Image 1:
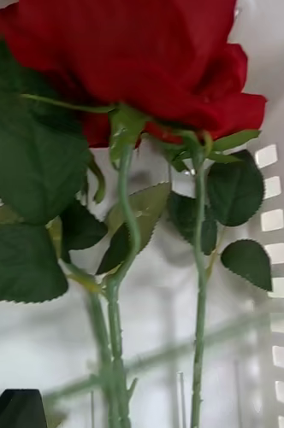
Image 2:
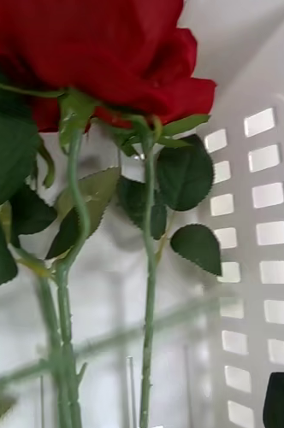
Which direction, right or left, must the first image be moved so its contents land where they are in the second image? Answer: Left.
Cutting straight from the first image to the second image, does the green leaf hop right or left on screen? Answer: Left.
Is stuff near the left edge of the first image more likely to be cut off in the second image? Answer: Yes.
